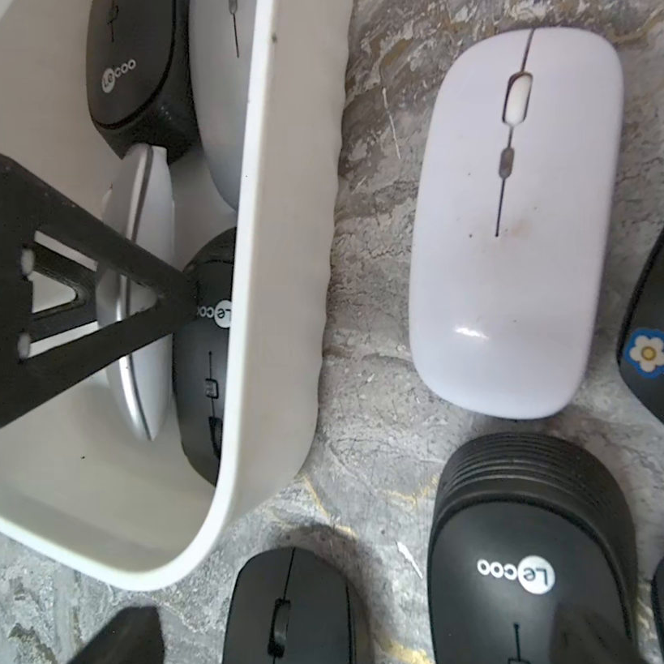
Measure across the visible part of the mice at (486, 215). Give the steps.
Real size ≈ 5.7 cm
Opposite edges: (415, 206), (607, 233)
Size in pixels = sqrt((607 - 415)^2 + (233 - 206)^2) = 194 px
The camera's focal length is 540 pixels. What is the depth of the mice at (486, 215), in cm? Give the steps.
Distance from the camera = focal length * real size / size in pixels = 540 * 5.7 / 194 = 15.9 cm
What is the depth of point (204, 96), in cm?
21.1
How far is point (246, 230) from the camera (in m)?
0.150
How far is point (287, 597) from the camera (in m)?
0.199
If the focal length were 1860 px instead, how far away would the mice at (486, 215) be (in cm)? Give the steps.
Distance from the camera = focal length * real size / size in pixels = 1860 * 5.7 / 194 = 54.6 cm
